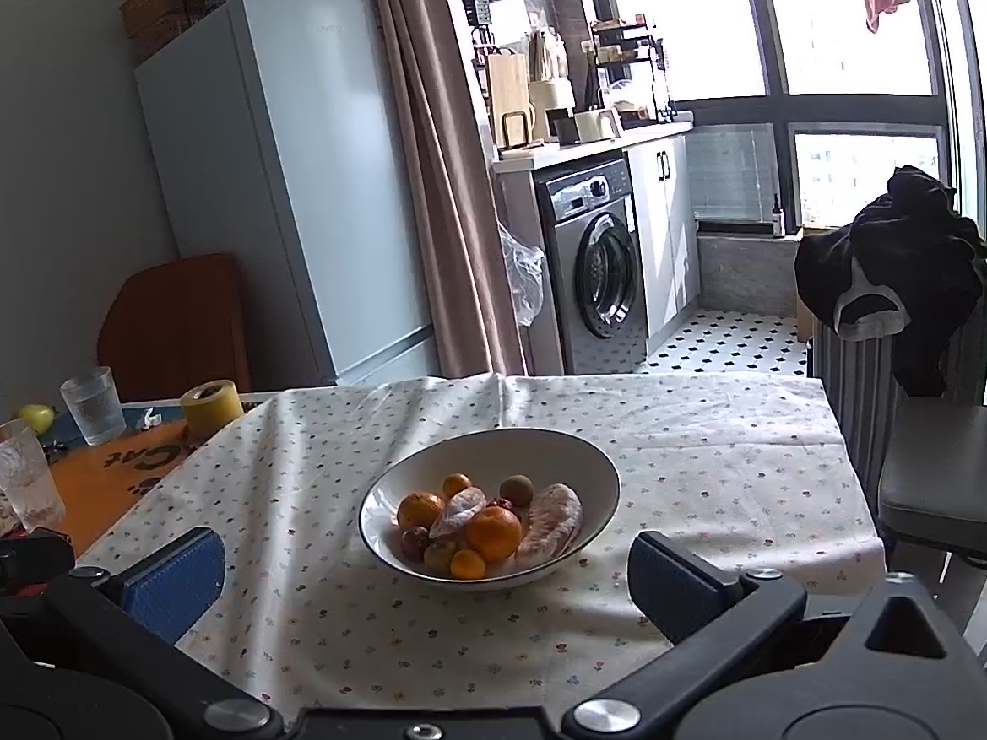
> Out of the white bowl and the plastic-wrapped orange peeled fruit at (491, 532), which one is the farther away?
the white bowl
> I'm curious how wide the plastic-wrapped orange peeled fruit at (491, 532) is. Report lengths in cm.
around 3.9 cm
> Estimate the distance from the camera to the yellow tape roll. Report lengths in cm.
around 80.4 cm
